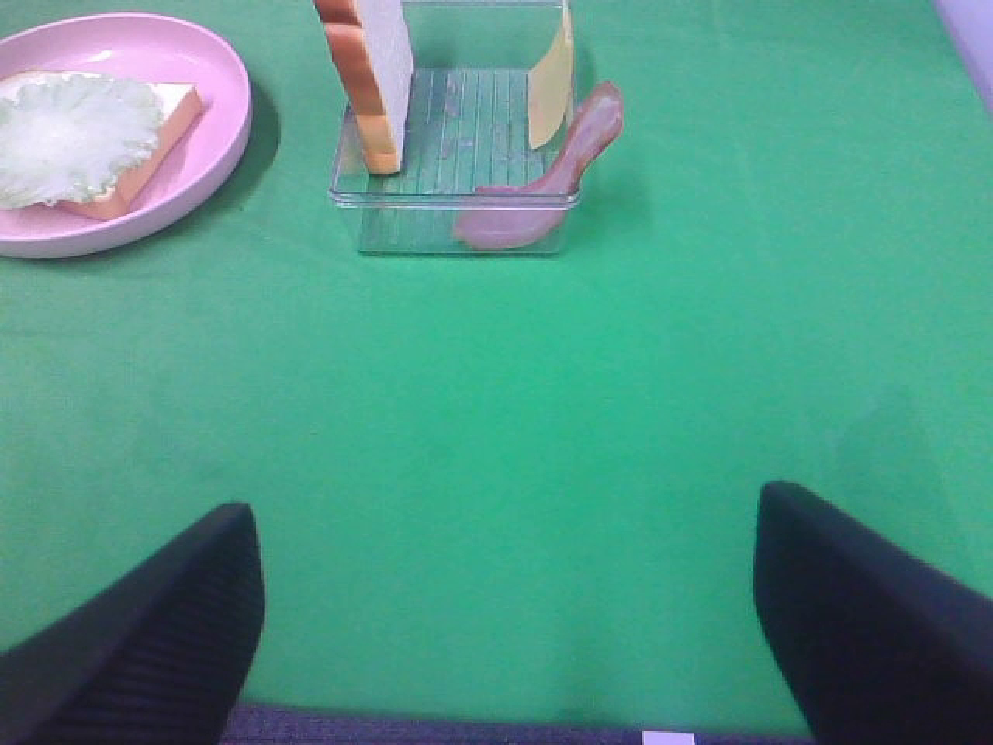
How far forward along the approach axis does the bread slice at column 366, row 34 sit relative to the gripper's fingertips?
33.1 centimetres
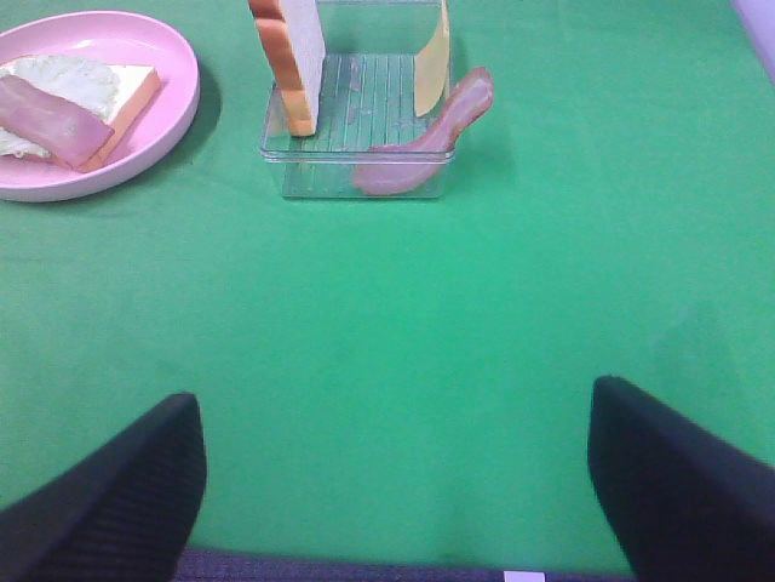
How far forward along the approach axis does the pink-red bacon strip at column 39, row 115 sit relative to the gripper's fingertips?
35.2 centimetres
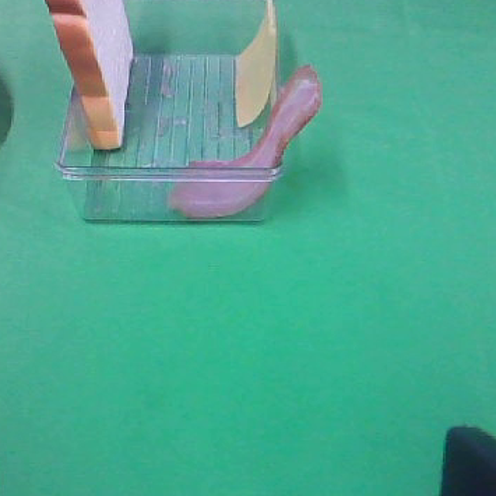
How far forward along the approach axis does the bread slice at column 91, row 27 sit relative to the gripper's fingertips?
33.1 centimetres
